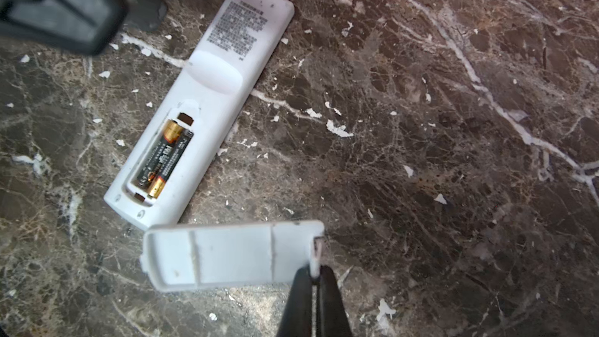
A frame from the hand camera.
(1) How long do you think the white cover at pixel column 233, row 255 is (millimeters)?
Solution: I'd say 59 mm.
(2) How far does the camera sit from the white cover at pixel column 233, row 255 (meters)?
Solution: About 0.092 m.
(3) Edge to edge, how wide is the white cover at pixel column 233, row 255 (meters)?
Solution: 0.023 m wide.
